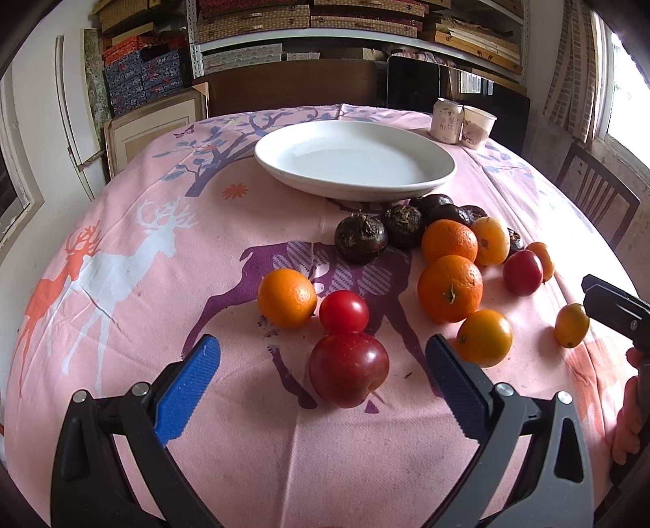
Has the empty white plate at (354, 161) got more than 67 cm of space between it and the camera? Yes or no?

No.

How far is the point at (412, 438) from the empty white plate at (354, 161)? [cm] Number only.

31.3

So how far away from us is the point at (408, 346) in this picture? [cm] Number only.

14.7

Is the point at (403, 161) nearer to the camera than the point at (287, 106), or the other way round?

point at (403, 161)

